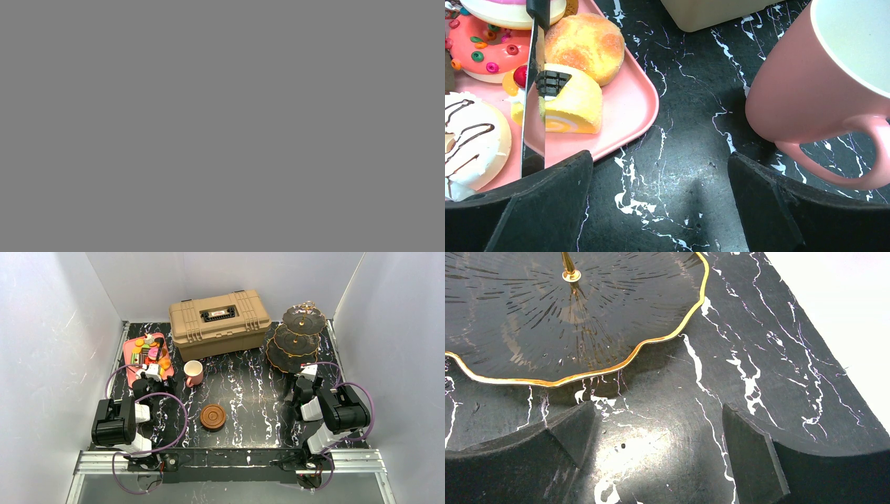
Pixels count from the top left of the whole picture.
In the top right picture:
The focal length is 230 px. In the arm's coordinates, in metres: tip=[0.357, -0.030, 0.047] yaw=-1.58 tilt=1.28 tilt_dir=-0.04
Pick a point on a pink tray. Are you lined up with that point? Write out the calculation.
Pink tray: at (634, 112)
Where the gripper would land if lowered straight down: (654, 167)
Error right in the picture ≈ -0.018 m
Error up in the picture ≈ 0.046 m
Picture right, in the arm's axes = (cos(yaw), sin(yaw)) = (cos(-1.58), sin(-1.58)) = (-0.009, -1.000)
Picture up, in the arm's axes = (-sin(yaw), cos(yaw)) = (1.000, -0.009)
Move = error right · picture right + error up · picture up = -0.018 · (-0.009, -1.000) + 0.046 · (1.000, -0.009) = (0.046, 0.018) m
Goal = tip + move = (0.357, -0.030) + (0.046, 0.018) = (0.403, -0.012) m
Length of the move = √(0.046² + 0.018²) = 0.049 m
Lined up (within 0.02 m)? 0.049 ≥ 0.02, so no
